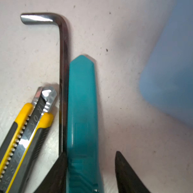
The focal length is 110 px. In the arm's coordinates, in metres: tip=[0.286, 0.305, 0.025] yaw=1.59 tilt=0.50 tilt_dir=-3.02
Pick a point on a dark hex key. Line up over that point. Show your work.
Dark hex key: pixel (63, 66)
Where the gripper would land: (87, 158)
Error right in the image ~ -0.024 m
Error up in the image ~ 0.076 m
Image right, in the arm's axes = (cos(yaw), sin(yaw)) = (cos(1.59), sin(1.59)) = (-0.019, 1.000)
Image up, in the arm's axes = (-sin(yaw), cos(yaw)) = (-1.000, -0.019)
Move = error right * image right + error up * image up = -0.024 * (-0.019, 1.000) + 0.076 * (-1.000, -0.019) = (-0.076, -0.025) m
New position = tip + move = (0.286, 0.305) + (-0.076, -0.025) = (0.210, 0.280) m
Distance to move = sqrt((-0.076)**2 + (-0.025)**2) = 0.080 m
Lined up before the move (within 0.02 m)? 0.080 >= 0.02, so no
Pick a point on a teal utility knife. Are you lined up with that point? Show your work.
Teal utility knife: pixel (82, 108)
Where the gripper would land: (87, 158)
Error right in the image ~ -0.004 m
Error up in the image ~ 0.040 m
Image right, in the arm's axes = (cos(yaw), sin(yaw)) = (cos(1.59), sin(1.59)) = (-0.019, 1.000)
Image up, in the arm's axes = (-sin(yaw), cos(yaw)) = (-1.000, -0.019)
Move = error right * image right + error up * image up = -0.004 * (-0.019, 1.000) + 0.040 * (-1.000, -0.019) = (-0.040, -0.005) m
New position = tip + move = (0.286, 0.305) + (-0.040, -0.005) = (0.246, 0.300) m
Distance to move = sqrt((-0.040)**2 + (-0.005)**2) = 0.040 m
Lined up (within 0.02 m)? 0.040 >= 0.02, so no
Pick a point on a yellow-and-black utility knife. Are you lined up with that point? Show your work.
Yellow-and-black utility knife: pixel (27, 136)
Where the gripper would land: (87, 158)
Error right in the image ~ -0.055 m
Error up in the image ~ 0.016 m
Image right, in the arm's axes = (cos(yaw), sin(yaw)) = (cos(1.59), sin(1.59)) = (-0.019, 1.000)
Image up, in the arm's axes = (-sin(yaw), cos(yaw)) = (-1.000, -0.019)
Move = error right * image right + error up * image up = -0.055 * (-0.019, 1.000) + 0.016 * (-1.000, -0.019) = (-0.015, -0.055) m
New position = tip + move = (0.286, 0.305) + (-0.015, -0.055) = (0.271, 0.250) m
Distance to move = sqrt((-0.015)**2 + (-0.055)**2) = 0.057 m
Lined up (within 0.02 m)? 0.057 >= 0.02, so no
